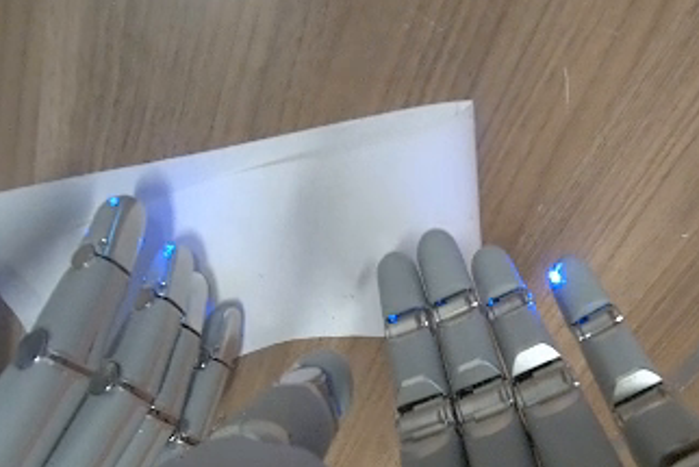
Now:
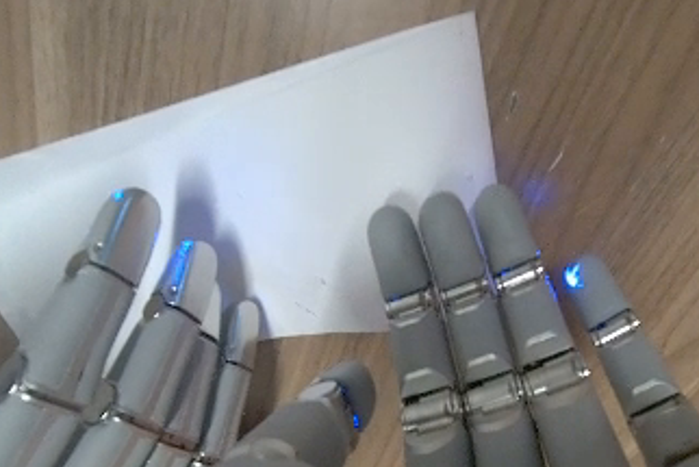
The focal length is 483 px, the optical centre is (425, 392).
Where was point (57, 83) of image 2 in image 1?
[59, 151]
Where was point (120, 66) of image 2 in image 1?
[119, 140]
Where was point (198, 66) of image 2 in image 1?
[189, 143]
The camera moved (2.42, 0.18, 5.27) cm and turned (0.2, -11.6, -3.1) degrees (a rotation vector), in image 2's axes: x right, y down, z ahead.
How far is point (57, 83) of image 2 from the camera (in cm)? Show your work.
Same point in image 1: (59, 151)
Lens distortion: small, but non-square pixels can throw off triangulation
Depth ≈ 15.8 cm
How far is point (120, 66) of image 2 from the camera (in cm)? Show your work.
Same point in image 1: (119, 140)
Lens distortion: small, but non-square pixels can throw off triangulation
Depth ≈ 15.5 cm
